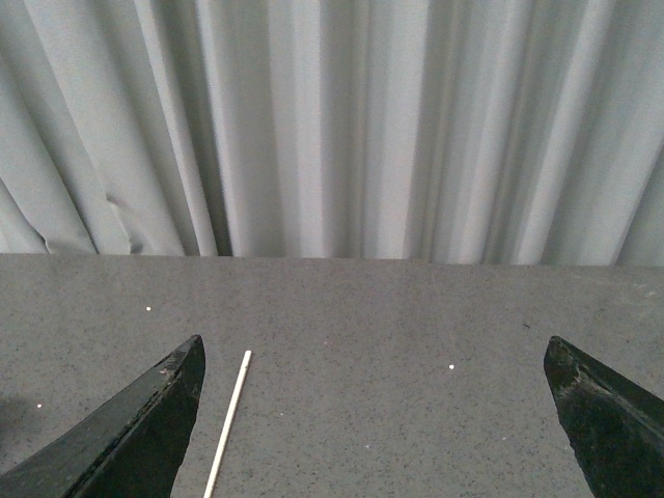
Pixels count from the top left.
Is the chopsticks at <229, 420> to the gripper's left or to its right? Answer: Left.
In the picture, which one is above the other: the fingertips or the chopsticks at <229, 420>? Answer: The fingertips.
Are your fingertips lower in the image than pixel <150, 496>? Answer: No.
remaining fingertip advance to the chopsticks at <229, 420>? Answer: Roughly 0.197m.
